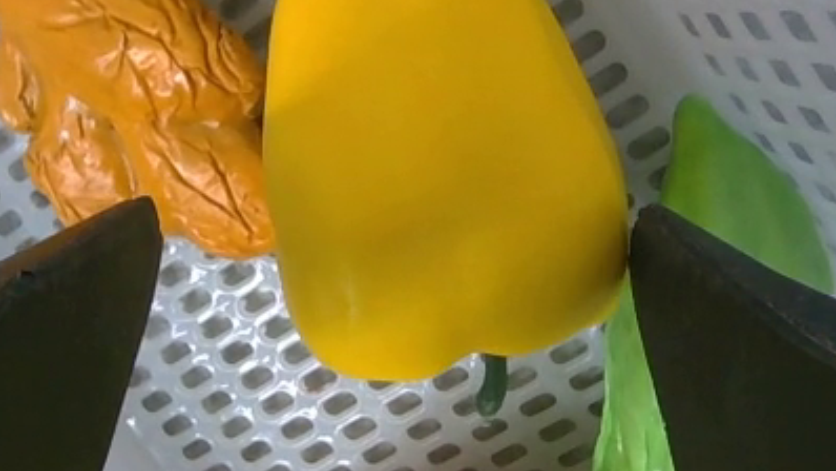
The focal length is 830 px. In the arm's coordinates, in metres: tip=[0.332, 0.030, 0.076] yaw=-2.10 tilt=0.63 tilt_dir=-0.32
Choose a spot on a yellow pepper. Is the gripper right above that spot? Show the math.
Yellow pepper: pixel (446, 179)
Where the gripper would land: (388, 224)
Error right in the picture ~ 0.011 m
Error up in the picture ~ 0.011 m
Picture right, in the arm's axes = (cos(yaw), sin(yaw)) = (cos(-2.10), sin(-2.10)) = (-0.505, -0.863)
Picture up, in the arm's axes = (-sin(yaw), cos(yaw)) = (0.863, -0.505)
Move = error right * picture right + error up * picture up = 0.011 * (-0.505, -0.863) + 0.011 * (0.863, -0.505) = (0.004, -0.015) m
Target = tip + move = (0.332, 0.030) + (0.004, -0.015) = (0.336, 0.015) m
Distance to move = sqrt(0.004**2 + (-0.015)**2) = 0.016 m
Lined up (within 0.02 m)? 0.016 < 0.02, so yes
